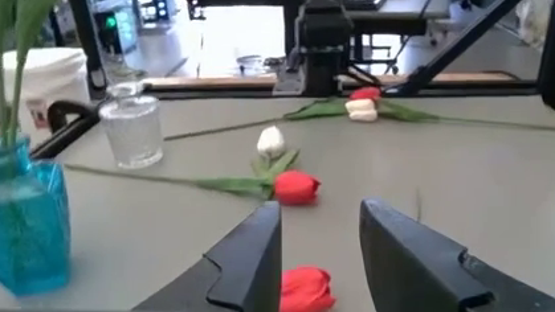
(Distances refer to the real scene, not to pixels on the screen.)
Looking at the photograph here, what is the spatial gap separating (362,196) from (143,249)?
0.732ft

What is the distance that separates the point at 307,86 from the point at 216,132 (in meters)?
0.19

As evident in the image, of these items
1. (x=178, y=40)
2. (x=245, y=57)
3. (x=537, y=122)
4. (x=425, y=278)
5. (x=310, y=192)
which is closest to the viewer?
(x=425, y=278)

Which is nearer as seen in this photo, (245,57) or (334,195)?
(334,195)

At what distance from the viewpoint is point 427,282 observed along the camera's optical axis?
6.8cm

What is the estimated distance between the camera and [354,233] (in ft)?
1.30

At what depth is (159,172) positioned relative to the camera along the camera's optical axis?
0.52 m

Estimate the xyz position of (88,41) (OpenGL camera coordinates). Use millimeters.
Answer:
(-1457, 882, -3287)

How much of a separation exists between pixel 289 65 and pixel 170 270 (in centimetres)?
52.7

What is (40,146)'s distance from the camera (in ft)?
1.88

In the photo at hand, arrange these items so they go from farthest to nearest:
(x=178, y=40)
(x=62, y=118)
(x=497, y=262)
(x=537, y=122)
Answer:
(x=178, y=40) > (x=62, y=118) > (x=537, y=122) > (x=497, y=262)

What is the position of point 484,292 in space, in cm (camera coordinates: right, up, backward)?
(3.0, -2.0, -6.1)

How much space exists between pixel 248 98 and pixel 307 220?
0.36 meters

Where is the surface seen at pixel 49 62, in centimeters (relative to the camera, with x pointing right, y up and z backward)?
(-112.8, 46.3, -211.4)

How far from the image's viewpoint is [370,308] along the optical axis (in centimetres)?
31.5

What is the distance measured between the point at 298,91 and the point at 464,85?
27.7cm

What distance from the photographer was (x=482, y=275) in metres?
0.07

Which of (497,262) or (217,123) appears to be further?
(217,123)

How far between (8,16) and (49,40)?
4.42m

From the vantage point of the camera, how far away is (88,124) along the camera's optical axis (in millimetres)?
663

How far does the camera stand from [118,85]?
53.4cm

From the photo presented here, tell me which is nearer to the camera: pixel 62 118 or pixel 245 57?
pixel 62 118

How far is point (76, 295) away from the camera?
0.34 m
